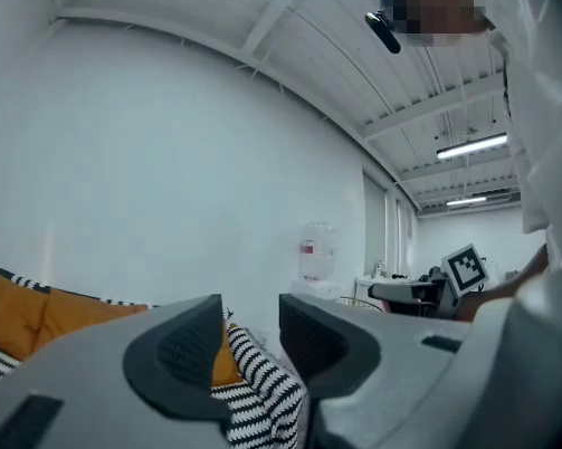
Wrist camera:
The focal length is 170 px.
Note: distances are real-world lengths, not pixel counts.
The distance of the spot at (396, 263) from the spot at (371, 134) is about 2.71 metres.
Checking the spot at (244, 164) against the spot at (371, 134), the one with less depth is the spot at (244, 164).
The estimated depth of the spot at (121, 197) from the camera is 0.69 metres.
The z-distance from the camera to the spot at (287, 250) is 1.44 metres.
